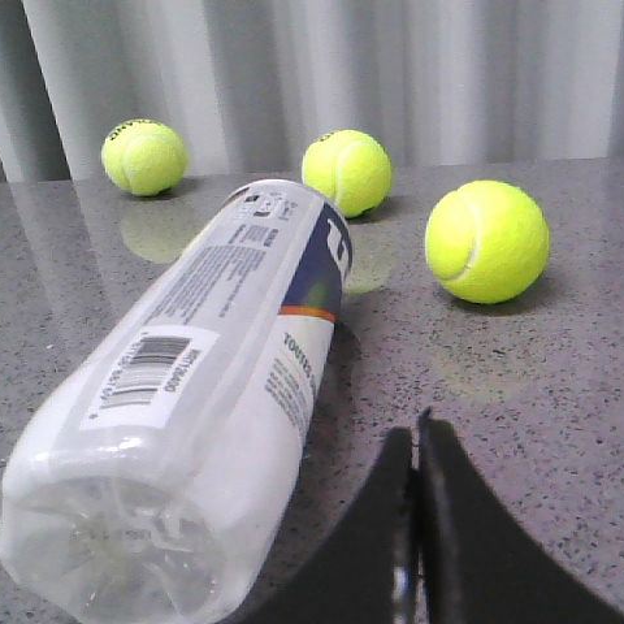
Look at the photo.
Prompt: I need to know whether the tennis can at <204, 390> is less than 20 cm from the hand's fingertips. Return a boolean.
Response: true

